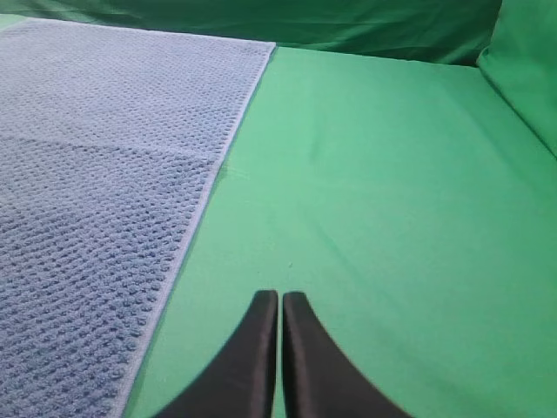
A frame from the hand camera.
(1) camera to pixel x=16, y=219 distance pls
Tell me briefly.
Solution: Roughly 32 centimetres from the viewpoint.
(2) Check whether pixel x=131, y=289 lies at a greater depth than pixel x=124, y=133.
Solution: no
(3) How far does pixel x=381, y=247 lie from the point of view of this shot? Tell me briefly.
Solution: Approximately 32 centimetres.
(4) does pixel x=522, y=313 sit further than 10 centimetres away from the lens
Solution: yes
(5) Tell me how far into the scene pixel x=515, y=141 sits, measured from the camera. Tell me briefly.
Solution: Depth: 46 centimetres.
